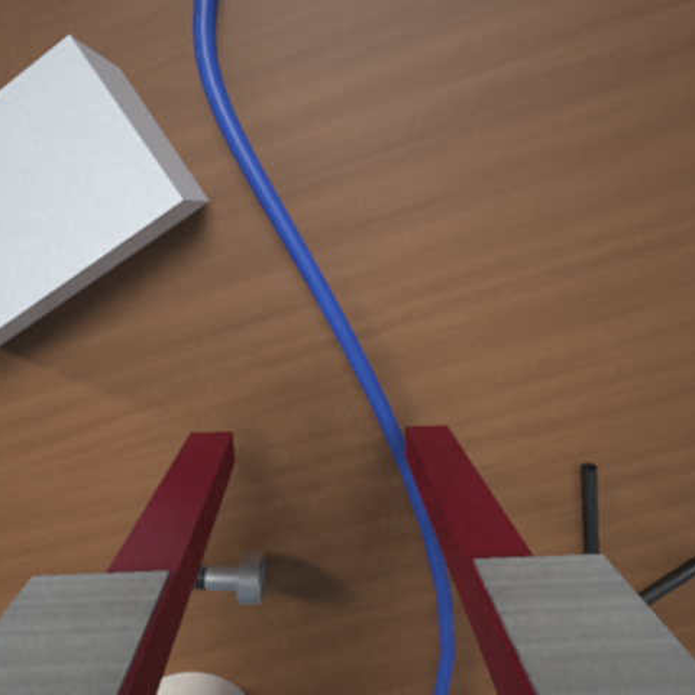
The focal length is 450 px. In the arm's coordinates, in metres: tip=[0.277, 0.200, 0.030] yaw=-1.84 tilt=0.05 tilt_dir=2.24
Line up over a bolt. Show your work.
Bolt: at (236, 578)
Spot straight below the gripper: (321, 384)
Gap right in the picture ~ -0.037 m
Gap up in the picture ~ -0.078 m
Picture right, in the arm's axes = (cos(yaw), sin(yaw)) = (cos(-1.84), sin(-1.84)) = (-0.266, -0.964)
Picture up, in the arm's axes = (-sin(yaw), cos(yaw)) = (0.964, -0.266)
Move = gap right * picture right + gap up * picture up = -0.037 * (-0.266, -0.964) + (-0.078) * (0.964, -0.266) = (-0.065, 0.056) m
New position = tip + move = (0.277, 0.200) + (-0.065, 0.056) = (0.212, 0.256) m
Distance to move = sqrt((-0.065)**2 + 0.056**2) = 0.086 m
Lined up to begin with (within 0.02 m)? 0.086 >= 0.02, so no
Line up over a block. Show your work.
Block: at (20, 207)
Spot straight below the gripper: (321, 384)
Gap right in the picture ~ -0.081 m
Gap up in the picture ~ 0.066 m
Picture right, in the arm's axes = (cos(yaw), sin(yaw)) = (cos(-1.84), sin(-1.84)) = (-0.266, -0.964)
Picture up, in the arm's axes = (-sin(yaw), cos(yaw)) = (0.964, -0.266)
Move = gap right * picture right + gap up * picture up = -0.081 * (-0.266, -0.964) + 0.066 * (0.964, -0.266) = (0.085, 0.061) m
New position = tip + move = (0.277, 0.200) + (0.085, 0.061) = (0.362, 0.261) m
Distance to move = sqrt(0.085**2 + 0.061**2) = 0.105 m
Lined up to begin with (within 0.02 m)? 0.105 >= 0.02, so no
